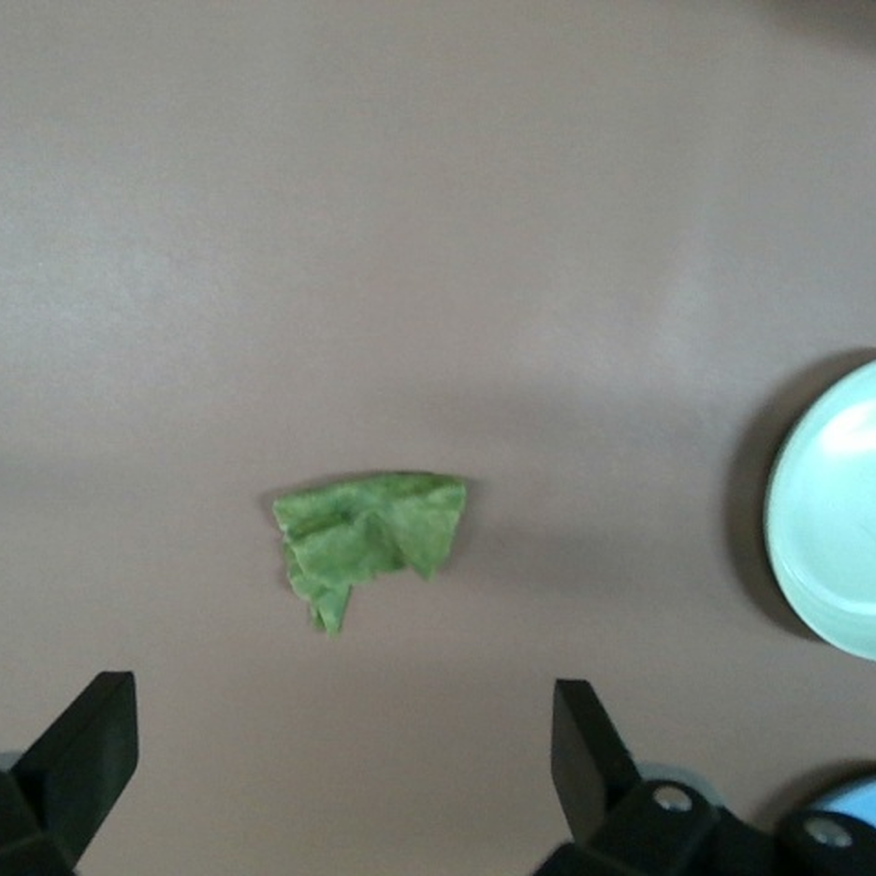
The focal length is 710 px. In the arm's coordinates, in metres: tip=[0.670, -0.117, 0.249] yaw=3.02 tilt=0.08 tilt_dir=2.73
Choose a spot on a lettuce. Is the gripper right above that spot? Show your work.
Lettuce: at (369, 541)
Where the gripper would land: (341, 506)
Gap right in the picture ~ 0.016 m
Gap up in the picture ~ -0.022 m
Picture right, in the arm's axes = (cos(yaw), sin(yaw)) = (cos(3.02), sin(3.02)) = (-0.993, 0.121)
Picture up, in the arm's axes = (-sin(yaw), cos(yaw)) = (-0.121, -0.993)
Move = gap right * picture right + gap up * picture up = 0.016 * (-0.993, 0.121) + (-0.022) * (-0.121, -0.993) = (-0.013, 0.024) m
Goal = tip + move = (0.670, -0.117) + (-0.013, 0.024) = (0.657, -0.093) m
Length of the move = sqrt((-0.013)**2 + 0.024**2) = 0.027 m
Lined up (within 0.02 m)? 0.027 >= 0.02, so no
